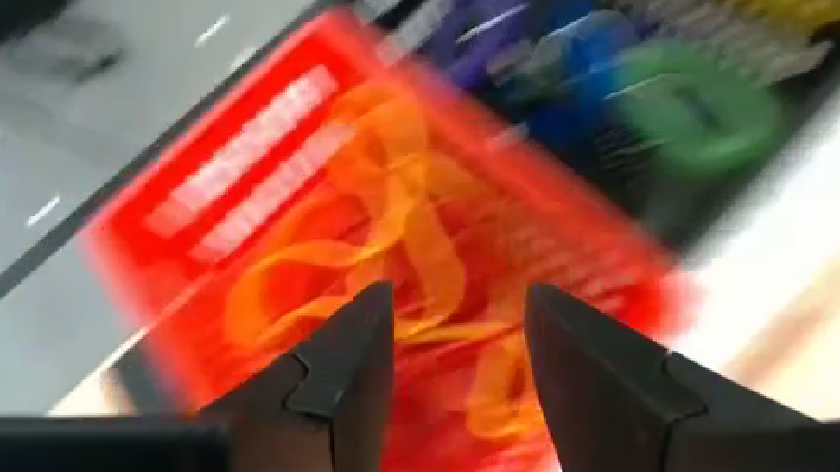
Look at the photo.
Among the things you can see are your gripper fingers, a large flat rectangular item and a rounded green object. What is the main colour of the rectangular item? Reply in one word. Red
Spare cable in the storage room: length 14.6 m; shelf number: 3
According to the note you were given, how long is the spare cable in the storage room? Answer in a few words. 14.6 m
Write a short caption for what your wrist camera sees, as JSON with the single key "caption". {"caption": "A blurry view past two dark gripper fingers of a bright red rectangular item with orange ribbon-like shapes"}
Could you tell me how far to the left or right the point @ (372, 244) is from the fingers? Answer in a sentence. The left/right gap between the gripper fingers and the point @ (372, 244) measures 2.5 cm left.
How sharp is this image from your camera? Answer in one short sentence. The scene is badly motion-blurred, though the gripper fingers look fairly sharp.
